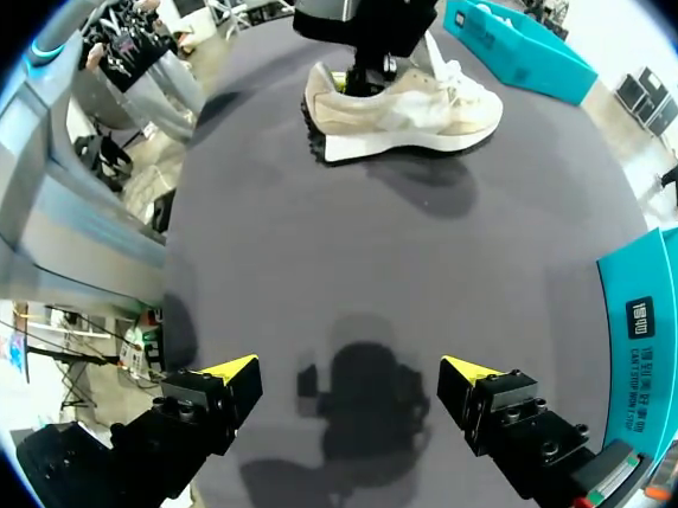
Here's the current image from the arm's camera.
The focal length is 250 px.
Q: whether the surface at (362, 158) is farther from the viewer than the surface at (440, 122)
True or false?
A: true
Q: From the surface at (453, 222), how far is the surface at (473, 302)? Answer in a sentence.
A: The surface at (473, 302) lies at a distance from the surface at (453, 222) of about 3.8 in.
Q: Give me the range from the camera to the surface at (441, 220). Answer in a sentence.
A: The image puts the surface at (441, 220) at a depth of 10.8 in.
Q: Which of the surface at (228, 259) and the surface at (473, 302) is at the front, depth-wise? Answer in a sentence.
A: When the surface at (228, 259) and the surface at (473, 302) are compared by distance to the camera, the closer is the surface at (473, 302).
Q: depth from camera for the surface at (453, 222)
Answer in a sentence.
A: Measured from the camera, the surface at (453, 222) is 10.7 in away.
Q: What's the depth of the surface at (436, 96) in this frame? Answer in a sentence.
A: The depth of the surface at (436, 96) is 9.0 in.
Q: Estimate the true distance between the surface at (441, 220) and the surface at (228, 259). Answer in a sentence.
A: Between the surface at (441, 220) and the surface at (228, 259), the distance is 10.3 in.
